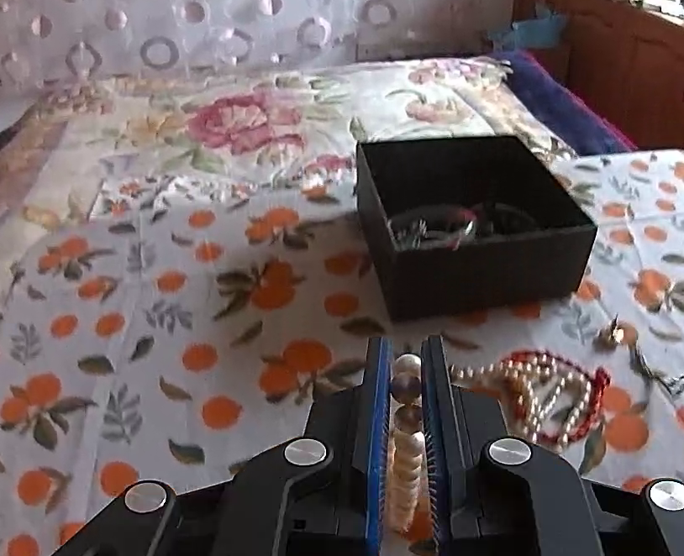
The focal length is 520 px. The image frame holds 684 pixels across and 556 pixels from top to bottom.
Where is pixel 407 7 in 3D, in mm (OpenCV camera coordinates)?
(261, -1153, 1980)

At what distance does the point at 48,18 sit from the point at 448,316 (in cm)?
212.3

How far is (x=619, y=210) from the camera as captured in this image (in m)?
0.39

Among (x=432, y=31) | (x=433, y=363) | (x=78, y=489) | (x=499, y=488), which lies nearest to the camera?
(x=499, y=488)

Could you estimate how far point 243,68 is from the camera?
2028 mm

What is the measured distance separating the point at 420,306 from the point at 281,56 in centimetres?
200.4

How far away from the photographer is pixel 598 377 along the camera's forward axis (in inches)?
10.31

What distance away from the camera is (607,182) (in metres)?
0.42

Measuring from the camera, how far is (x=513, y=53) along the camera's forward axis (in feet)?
4.75

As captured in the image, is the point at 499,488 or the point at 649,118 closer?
the point at 499,488

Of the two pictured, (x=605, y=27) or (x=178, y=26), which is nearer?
(x=605, y=27)

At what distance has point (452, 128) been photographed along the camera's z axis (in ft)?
3.62

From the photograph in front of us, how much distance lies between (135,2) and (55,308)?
6.198 feet

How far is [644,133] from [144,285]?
1.74m

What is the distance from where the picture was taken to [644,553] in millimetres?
59

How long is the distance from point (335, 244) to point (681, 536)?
32.3cm

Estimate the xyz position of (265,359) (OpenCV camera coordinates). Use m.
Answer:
(-0.043, 0.047, 0.290)

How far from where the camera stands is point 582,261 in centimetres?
29.7

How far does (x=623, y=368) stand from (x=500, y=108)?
3.551ft

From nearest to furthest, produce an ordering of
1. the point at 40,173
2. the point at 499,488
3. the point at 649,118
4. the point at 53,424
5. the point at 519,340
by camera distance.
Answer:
the point at 499,488, the point at 53,424, the point at 519,340, the point at 40,173, the point at 649,118

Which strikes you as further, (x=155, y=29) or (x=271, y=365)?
(x=155, y=29)

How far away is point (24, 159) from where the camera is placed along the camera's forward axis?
3.076 feet

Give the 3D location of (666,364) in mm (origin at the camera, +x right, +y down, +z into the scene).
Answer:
(195, 58, 268)
